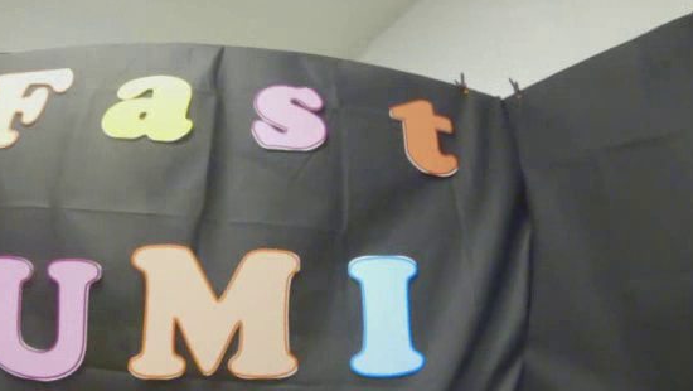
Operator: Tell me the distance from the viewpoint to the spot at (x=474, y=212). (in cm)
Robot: Around 115.2 centimetres.
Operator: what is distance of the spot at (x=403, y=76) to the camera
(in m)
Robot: Around 1.346 metres.
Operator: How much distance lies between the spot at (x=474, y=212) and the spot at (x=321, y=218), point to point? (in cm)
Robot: Around 44.9 centimetres.
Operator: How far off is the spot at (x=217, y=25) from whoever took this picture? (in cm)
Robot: Around 227.2 centimetres.
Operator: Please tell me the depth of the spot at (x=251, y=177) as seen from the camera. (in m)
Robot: Around 1.011 metres.
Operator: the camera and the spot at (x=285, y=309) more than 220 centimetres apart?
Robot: No.
